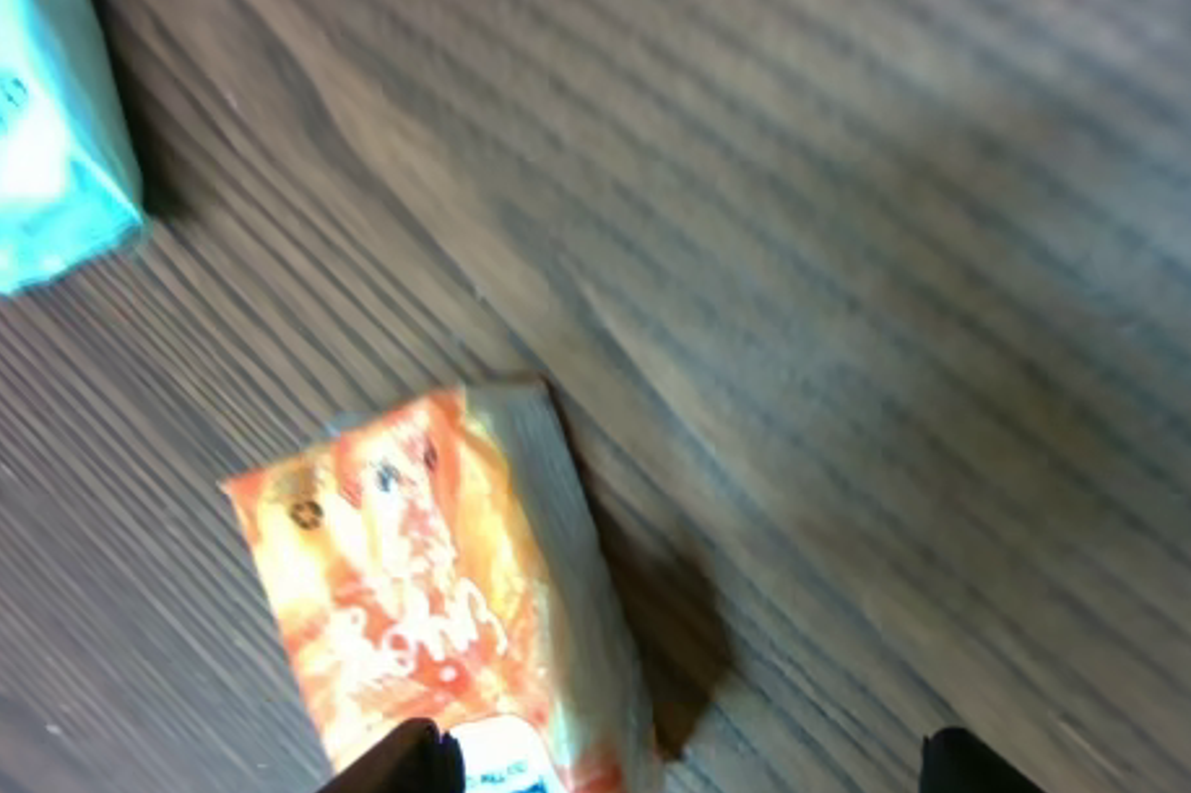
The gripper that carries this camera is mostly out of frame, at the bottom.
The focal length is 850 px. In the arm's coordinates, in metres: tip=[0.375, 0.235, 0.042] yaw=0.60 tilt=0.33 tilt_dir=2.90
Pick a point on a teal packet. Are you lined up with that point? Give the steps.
Teal packet: pixel (14, 185)
Where the gripper would land: (770, 618)
Offset right in the image ~ -0.128 m
Offset up in the image ~ 0.070 m
Image right, in the arm's axes = (cos(yaw), sin(yaw)) = (cos(0.60), sin(0.60)) = (0.825, 0.565)
Image up, in the arm's axes = (-sin(yaw), cos(yaw)) = (-0.565, 0.825)
Move = offset right * image right + offset up * image up = -0.128 * (0.825, 0.565) + 0.070 * (-0.565, 0.825) = (-0.145, -0.015) m
Target = tip + move = (0.375, 0.235) + (-0.145, -0.015) = (0.230, 0.220) m
Distance to move = sqrt((-0.145)**2 + (-0.015)**2) = 0.146 m
Lined up (within 0.02 m)? 0.146 >= 0.02, so no
